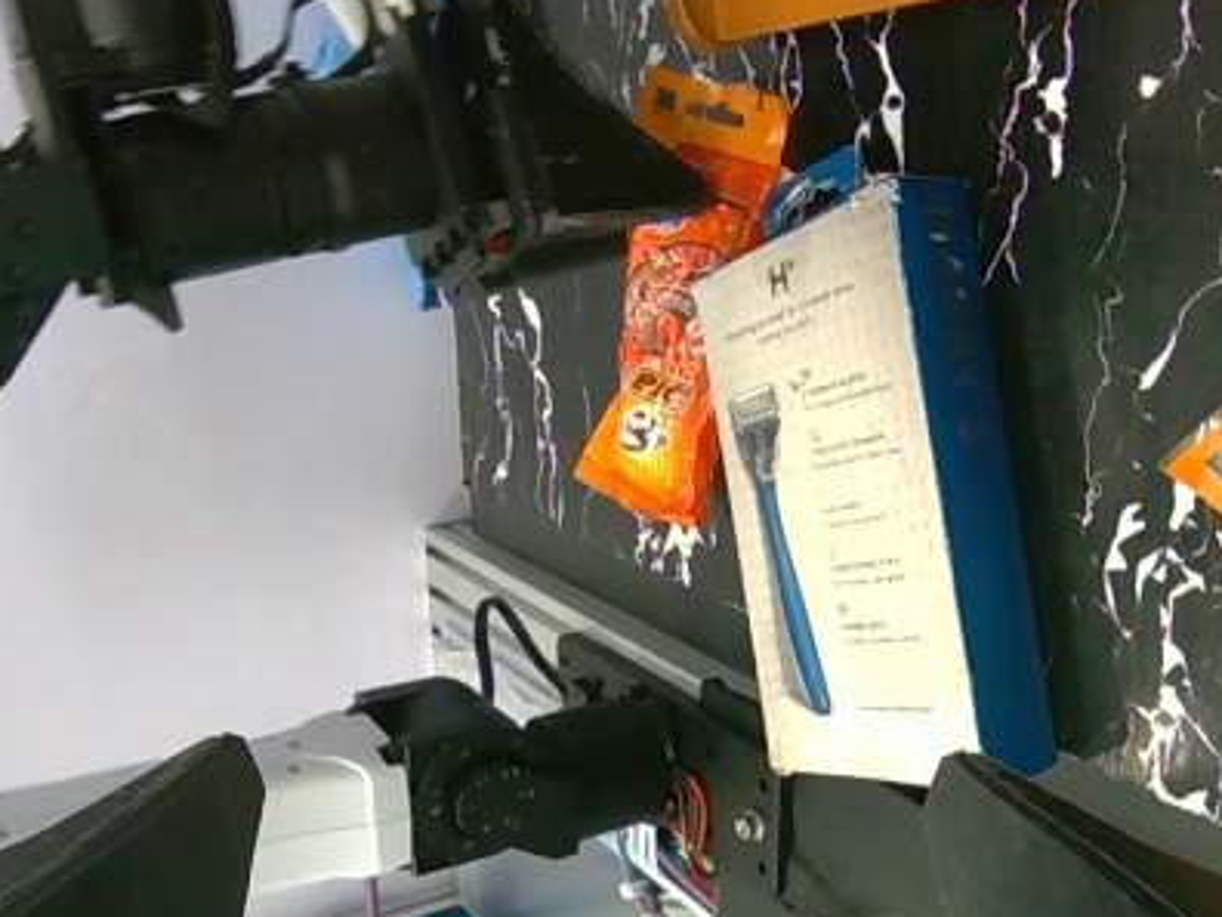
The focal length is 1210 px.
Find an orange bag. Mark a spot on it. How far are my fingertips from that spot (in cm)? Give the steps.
Where the fingertips would meet: at (581, 779), depth: about 14.9 cm
Orange bag: at (655, 446), depth: about 51.9 cm
Forward = object depth - fingertip depth = 51.9 - 14.9 = 37.0 cm
Right of the fingertips: about 2.8 cm
Down from the fingertips: about -9.4 cm
Straight-line distance = sqrt(forward^2 + right^2 + down^2) = sqrt(37.0^2 + 2.8^2 + (-9.4)^2) = 38.3 cm
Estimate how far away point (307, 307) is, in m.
0.76
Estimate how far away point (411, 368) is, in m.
0.80
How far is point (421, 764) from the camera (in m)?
0.50
